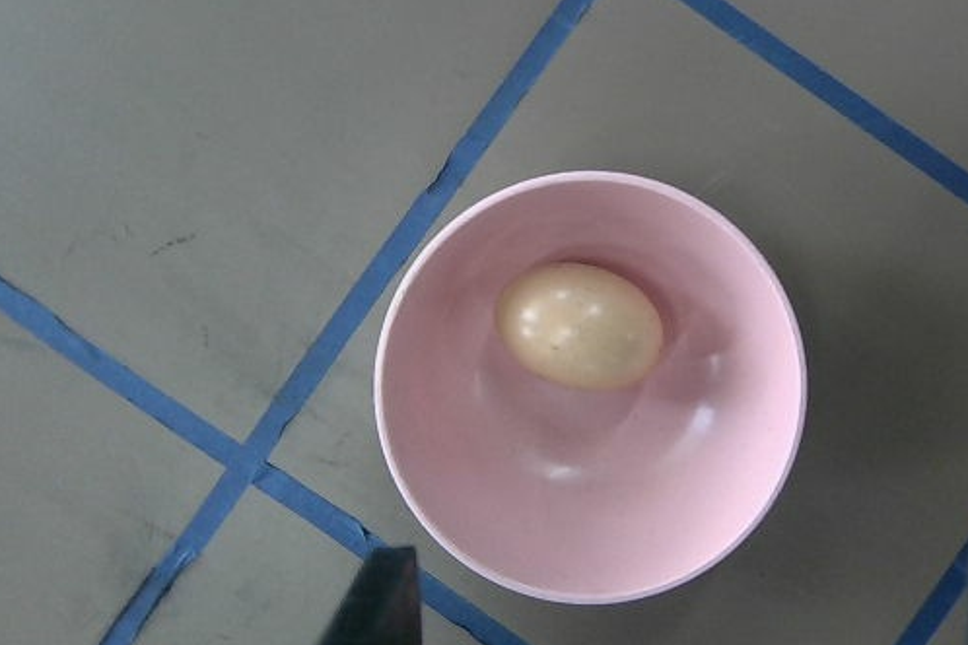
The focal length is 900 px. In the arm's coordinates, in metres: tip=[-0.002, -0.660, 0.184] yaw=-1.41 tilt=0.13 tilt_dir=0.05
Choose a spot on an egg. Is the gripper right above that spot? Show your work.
Egg: pixel (580, 327)
Where the gripper would land: (645, 414)
Offset right in the picture ≈ -0.023 m
Offset up in the picture ≈ 0.033 m
Picture right, in the arm's axes = (cos(yaw), sin(yaw)) = (cos(-1.41), sin(-1.41)) = (0.160, -0.987)
Picture up, in the arm's axes = (-sin(yaw), cos(yaw)) = (0.987, 0.160)
Move = offset right × picture right + offset up × picture up = -0.023 × (0.160, -0.987) + 0.033 × (0.987, 0.160) = (0.029, 0.028) m
Target = tip + move = (-0.002, -0.660) + (0.029, 0.028) = (0.027, -0.632) m
Length of the move = √(0.029² + 0.028²) = 0.040 m
Lined up (within 0.02 m)? 0.040 ≥ 0.02, so no
